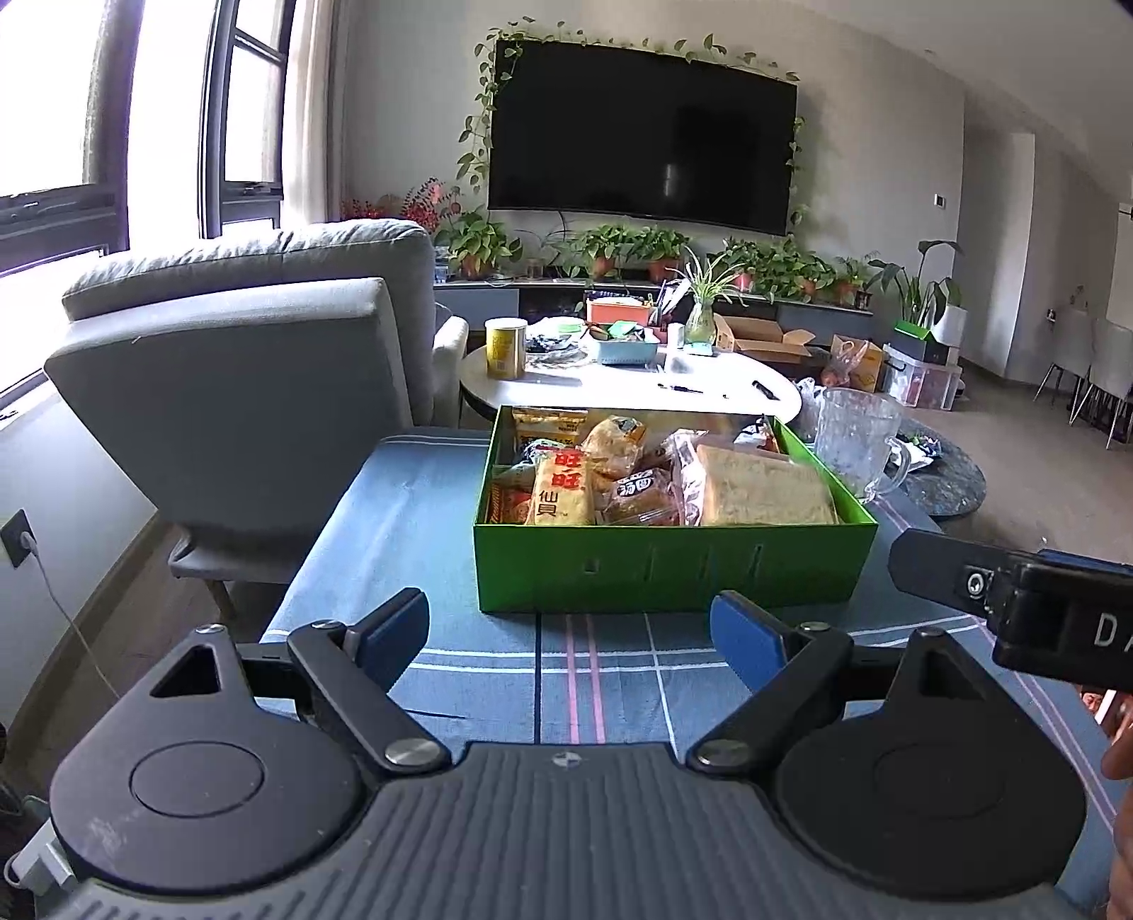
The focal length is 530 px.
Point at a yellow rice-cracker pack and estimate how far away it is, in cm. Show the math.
Position in the image: (561, 492)
Endpoints: (533, 487), (591, 487)
Size in the image = 591 - 533 = 58 px
Physical size ≈ 3.8 cm
Depth = focal length × physical size / size in the image = 530 × 3.8 / 58 = 34.7 cm
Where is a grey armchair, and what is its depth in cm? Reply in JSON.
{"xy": [234, 354], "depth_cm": 52.5}
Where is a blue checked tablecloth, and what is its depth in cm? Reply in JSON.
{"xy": [397, 510], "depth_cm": 43.9}
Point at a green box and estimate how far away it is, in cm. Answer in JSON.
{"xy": [673, 567], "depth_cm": 32.6}
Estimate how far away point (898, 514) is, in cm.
46.2
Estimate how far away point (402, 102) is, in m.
2.03
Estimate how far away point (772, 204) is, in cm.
244.0
